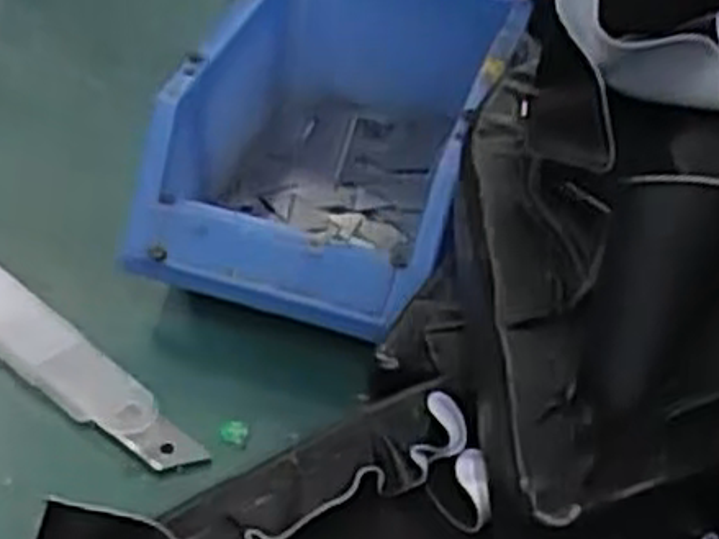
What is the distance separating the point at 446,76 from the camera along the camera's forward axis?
540 millimetres

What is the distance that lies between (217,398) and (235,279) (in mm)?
46

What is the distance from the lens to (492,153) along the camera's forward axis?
353 millimetres

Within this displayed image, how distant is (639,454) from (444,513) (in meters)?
0.072

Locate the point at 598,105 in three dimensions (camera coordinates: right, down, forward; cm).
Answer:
(7.1, -4.9, 34.5)

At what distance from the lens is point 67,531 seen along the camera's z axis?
27.4 cm

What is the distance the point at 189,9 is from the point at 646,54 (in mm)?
328

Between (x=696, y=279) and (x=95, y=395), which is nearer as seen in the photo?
(x=696, y=279)

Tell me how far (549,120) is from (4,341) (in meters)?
0.217

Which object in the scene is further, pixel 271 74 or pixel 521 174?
pixel 271 74

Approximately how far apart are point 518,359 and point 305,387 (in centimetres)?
14.7

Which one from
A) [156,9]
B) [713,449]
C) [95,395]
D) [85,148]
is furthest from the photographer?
[156,9]

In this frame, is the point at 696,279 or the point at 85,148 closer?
the point at 696,279

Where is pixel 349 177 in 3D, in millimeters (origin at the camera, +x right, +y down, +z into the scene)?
(-5, -41, 515)

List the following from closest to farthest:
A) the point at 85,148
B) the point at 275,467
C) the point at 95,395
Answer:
the point at 275,467 → the point at 95,395 → the point at 85,148

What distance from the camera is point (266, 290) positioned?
42.5 centimetres

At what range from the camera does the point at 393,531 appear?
0.314 meters

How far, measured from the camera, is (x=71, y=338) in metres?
0.422

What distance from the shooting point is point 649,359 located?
0.272 metres

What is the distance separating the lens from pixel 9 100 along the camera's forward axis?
21.86 inches

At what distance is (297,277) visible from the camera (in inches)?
16.49

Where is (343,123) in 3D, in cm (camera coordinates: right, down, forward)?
(-0.8, -7.0, 55.1)

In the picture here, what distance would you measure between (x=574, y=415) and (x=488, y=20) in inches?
10.94
